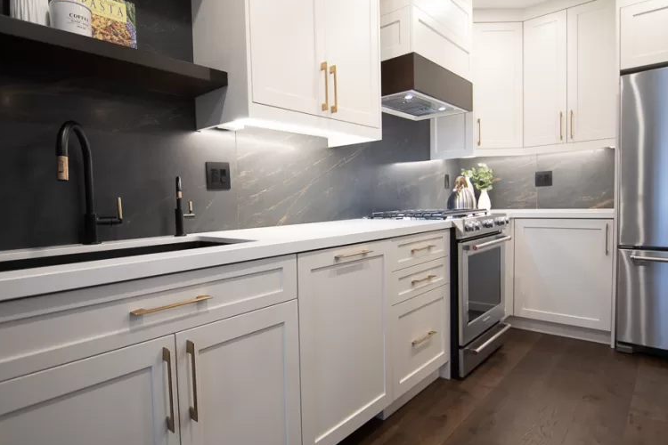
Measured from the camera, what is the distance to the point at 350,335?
63.5 inches

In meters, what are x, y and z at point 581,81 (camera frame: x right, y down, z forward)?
(1.82, -1.05, 3.16)

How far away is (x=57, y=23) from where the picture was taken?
1.13 metres

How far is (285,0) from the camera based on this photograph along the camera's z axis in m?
1.64

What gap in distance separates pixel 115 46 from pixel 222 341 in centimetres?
96

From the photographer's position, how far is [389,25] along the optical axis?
244 cm

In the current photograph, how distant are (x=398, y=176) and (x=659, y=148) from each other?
1550 millimetres

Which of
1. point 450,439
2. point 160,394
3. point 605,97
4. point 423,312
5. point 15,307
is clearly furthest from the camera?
point 605,97

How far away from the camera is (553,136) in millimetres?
3281

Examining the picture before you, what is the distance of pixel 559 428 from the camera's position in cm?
189

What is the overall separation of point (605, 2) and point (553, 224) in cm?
163

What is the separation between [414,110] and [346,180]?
777 mm

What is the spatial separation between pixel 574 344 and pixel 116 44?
328cm

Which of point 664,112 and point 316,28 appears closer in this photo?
point 316,28

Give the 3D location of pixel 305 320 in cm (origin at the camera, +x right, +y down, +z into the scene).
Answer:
(-11, 35, 139)

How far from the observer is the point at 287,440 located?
1335 millimetres

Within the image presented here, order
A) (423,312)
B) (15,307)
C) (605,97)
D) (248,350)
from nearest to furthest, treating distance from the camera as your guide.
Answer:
(15,307), (248,350), (423,312), (605,97)

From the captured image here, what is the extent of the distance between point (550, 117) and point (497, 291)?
4.89 feet

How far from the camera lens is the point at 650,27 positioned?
267 centimetres

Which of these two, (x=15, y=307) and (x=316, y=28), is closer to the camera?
(x=15, y=307)

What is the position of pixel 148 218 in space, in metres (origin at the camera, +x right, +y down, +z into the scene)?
(-0.75, -0.02, 1.53)

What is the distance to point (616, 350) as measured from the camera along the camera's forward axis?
288 centimetres
